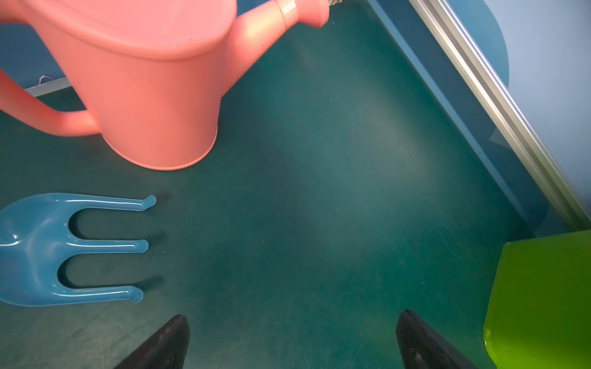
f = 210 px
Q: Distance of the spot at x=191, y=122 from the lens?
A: 14.2 cm.
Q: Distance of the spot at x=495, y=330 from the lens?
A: 29.7 cm.
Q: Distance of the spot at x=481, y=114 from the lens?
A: 39.2 cm.
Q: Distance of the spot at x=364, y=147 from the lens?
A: 29.5 cm.
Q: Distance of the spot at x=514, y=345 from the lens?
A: 27.0 cm.
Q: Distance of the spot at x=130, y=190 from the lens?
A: 17.1 cm.
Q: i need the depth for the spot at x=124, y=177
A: 17.2 cm.
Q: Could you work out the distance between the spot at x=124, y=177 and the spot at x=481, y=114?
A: 56.3 cm.
